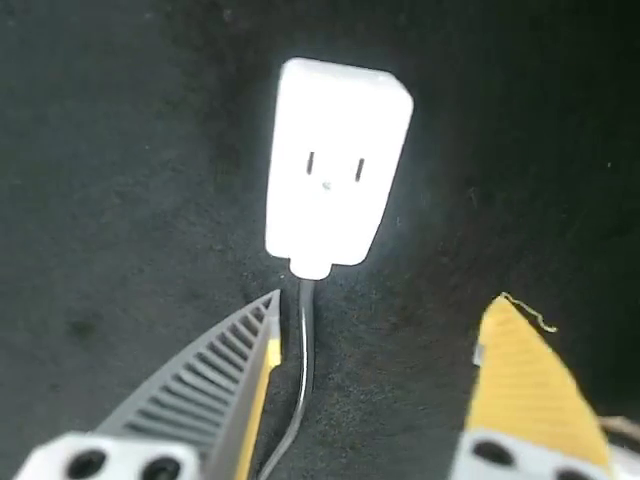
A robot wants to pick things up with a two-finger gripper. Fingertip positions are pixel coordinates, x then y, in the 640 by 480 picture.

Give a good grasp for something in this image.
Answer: [[226, 168], [415, 190]]

